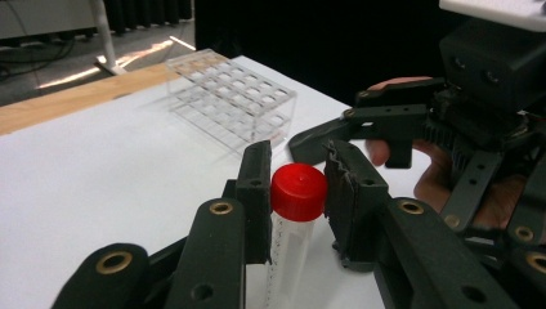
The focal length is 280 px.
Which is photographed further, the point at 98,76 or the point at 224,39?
the point at 98,76

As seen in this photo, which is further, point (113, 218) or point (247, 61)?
point (247, 61)

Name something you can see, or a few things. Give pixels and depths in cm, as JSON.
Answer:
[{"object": "red cap", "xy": [298, 191], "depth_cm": 8.6}]

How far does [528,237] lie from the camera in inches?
4.18

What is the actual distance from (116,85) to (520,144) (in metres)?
0.516

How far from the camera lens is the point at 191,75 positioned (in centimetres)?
34.8

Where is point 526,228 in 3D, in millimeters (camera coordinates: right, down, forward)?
(98, 29, 108)

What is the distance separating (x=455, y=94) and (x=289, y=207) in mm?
135

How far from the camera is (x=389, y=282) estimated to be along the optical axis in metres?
0.067

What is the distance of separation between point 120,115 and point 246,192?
366mm

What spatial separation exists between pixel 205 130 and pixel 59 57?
1833 millimetres

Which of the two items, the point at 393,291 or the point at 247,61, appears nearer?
the point at 393,291

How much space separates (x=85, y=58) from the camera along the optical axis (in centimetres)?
170.1

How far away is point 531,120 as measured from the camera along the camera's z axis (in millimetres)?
131

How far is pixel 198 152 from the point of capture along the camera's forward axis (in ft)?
1.131

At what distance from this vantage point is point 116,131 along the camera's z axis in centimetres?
34.9

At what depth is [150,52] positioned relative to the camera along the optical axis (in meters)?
1.895

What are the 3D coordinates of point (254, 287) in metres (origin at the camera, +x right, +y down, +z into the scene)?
(-0.016, 0.110, 0.231)
